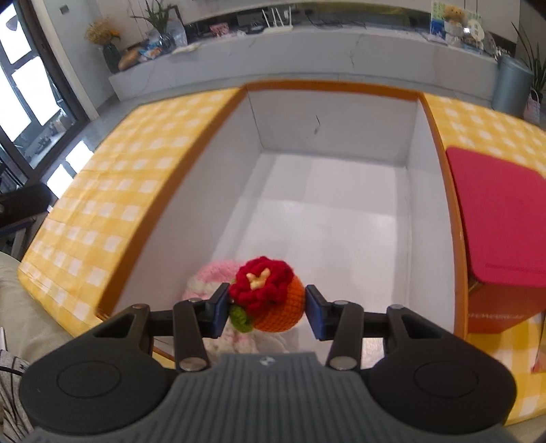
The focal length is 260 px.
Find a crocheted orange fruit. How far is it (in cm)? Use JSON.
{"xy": [266, 291], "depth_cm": 10.7}
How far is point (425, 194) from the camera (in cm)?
20.0
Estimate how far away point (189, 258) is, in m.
0.236
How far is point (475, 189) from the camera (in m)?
0.135
